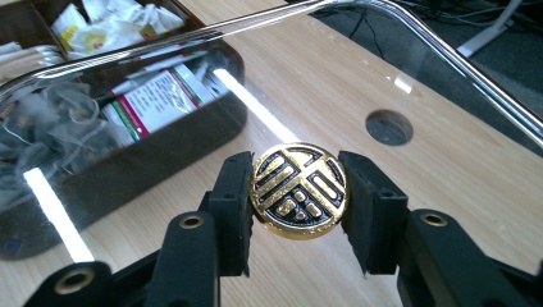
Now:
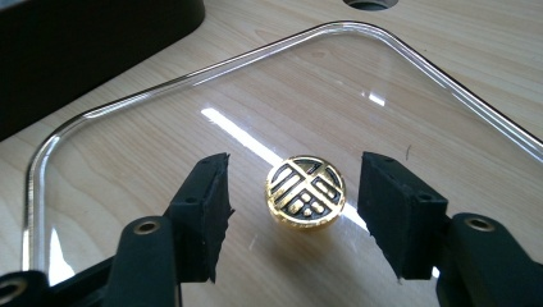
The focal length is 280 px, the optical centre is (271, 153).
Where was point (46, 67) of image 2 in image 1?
[120, 184]
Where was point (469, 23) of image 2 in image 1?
[465, 178]
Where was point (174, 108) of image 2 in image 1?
hidden
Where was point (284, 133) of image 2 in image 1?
[301, 272]
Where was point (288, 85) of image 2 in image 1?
hidden
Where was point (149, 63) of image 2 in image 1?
[195, 169]
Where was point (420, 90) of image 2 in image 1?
hidden
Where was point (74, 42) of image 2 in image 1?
[144, 166]
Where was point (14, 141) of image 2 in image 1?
[85, 235]
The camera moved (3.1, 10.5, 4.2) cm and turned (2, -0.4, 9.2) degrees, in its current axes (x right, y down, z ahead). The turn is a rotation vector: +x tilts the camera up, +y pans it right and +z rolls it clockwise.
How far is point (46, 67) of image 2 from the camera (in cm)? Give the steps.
Match in image 1: (120, 184)
Lens distortion: small
With the camera's turn undone = (120, 184) rotated by (-2, 0.4, -9.2) degrees = (129, 217)
Shift in y = 217 - 67 = 150 px
Pixels from centre = 217 - 153 = 64 px
Depth = (focal length * move down - pixels from centre * move ahead) / shift = (280 * 10.5 - 64 * 4.2) / 150 = (2940 - 268.8) / 150 = 2671.2 / 150 = 17.8 cm
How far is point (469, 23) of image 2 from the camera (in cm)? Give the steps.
Match in image 1: (465, 178)
Lens distortion: small
With the camera's turn undone = (465, 178) rotated by (-2, 0.4, -9.2) degrees = (471, 156)
Shift in y = 156 - 23 = 133 px
Pixels from centre = 156 - 153 = 3 px
Depth = (focal length * move down - pixels from centre * move ahead) / shift = (280 * 10.5 - 3 * 4.2) / 133 = (2940 - 12.6) / 133 = 2927.4 / 133 = 22.0 cm
